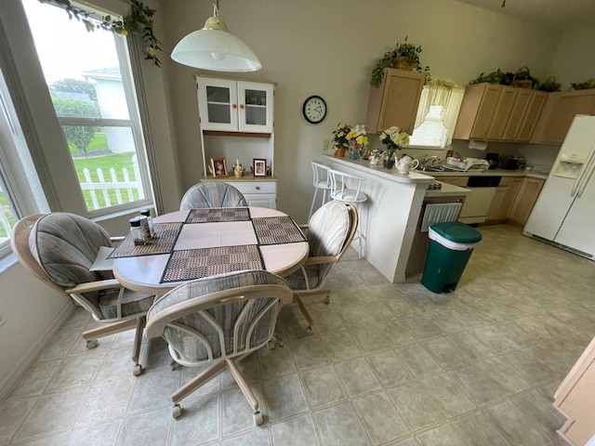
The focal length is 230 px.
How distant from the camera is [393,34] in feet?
10.2

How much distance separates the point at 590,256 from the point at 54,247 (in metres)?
5.37

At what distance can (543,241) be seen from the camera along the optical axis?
3477 mm

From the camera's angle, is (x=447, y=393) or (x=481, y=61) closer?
(x=447, y=393)

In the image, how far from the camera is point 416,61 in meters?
2.99

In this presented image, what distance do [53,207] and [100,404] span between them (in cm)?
140

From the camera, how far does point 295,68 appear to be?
298cm

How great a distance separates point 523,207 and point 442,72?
2619mm

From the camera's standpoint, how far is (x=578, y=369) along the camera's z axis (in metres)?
1.10

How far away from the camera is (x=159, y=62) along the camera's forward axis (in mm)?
2281

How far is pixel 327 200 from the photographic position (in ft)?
11.6

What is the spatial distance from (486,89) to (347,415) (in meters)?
4.55

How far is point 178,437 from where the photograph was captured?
3.64 feet

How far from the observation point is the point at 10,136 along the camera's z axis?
4.84ft

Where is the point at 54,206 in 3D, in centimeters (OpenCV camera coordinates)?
(-180, -12, 170)

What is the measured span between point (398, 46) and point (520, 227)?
3.63 metres

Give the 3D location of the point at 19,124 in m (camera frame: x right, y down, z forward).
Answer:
(-1.77, -0.63, 1.47)

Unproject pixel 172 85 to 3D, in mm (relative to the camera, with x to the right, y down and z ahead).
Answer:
(-1462, -1603, 2686)

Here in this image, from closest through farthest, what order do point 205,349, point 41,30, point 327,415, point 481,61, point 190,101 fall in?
point 205,349 < point 327,415 < point 41,30 < point 190,101 < point 481,61

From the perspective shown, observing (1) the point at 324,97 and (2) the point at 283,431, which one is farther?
(1) the point at 324,97

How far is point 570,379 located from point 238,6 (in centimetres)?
409

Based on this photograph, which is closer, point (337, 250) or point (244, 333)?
point (244, 333)

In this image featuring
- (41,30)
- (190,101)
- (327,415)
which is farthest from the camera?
(190,101)
